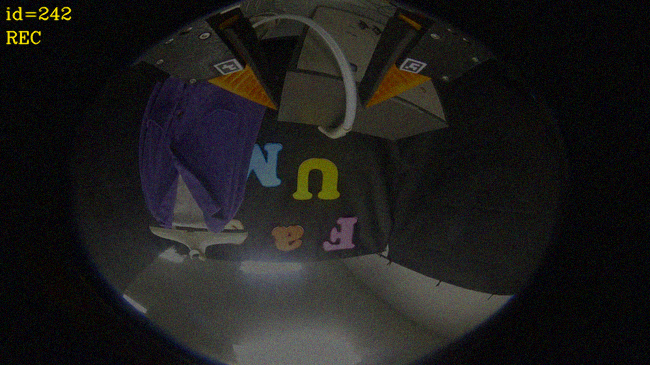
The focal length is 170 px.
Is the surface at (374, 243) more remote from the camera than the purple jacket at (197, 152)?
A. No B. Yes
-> B.
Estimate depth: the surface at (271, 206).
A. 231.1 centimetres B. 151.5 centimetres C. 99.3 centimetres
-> C.
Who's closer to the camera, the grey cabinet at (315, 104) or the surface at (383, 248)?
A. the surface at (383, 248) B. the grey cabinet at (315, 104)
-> B.
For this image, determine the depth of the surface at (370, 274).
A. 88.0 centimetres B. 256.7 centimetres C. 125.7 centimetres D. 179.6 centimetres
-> D.
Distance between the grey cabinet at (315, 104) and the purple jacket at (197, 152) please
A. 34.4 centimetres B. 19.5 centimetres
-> A.
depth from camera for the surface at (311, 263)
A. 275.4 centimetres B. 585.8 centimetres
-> A.
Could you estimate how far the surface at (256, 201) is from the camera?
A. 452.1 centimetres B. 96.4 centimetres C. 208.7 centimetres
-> B.
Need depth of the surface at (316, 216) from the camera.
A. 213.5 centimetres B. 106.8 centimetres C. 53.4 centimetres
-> B.
